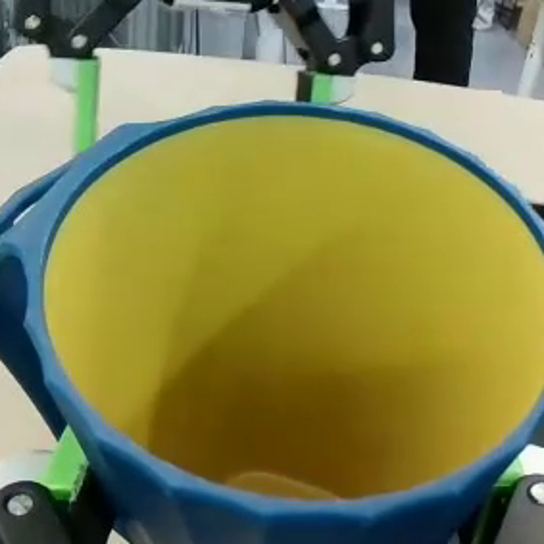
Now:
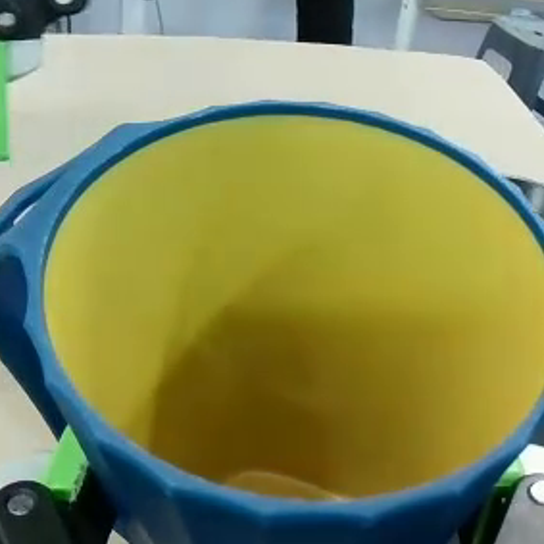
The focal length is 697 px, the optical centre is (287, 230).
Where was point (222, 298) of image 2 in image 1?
moved
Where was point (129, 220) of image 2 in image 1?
moved
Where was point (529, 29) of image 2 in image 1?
out of view
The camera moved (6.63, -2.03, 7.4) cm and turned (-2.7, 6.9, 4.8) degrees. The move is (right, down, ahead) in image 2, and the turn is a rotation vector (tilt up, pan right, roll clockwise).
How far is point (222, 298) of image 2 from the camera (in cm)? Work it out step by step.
Match in image 1: it moved, so can't triangulate
Depth ≈ 13.8 cm
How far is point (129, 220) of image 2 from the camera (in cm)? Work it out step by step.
Match in image 1: it moved, so can't triangulate
Depth ≈ 11.3 cm
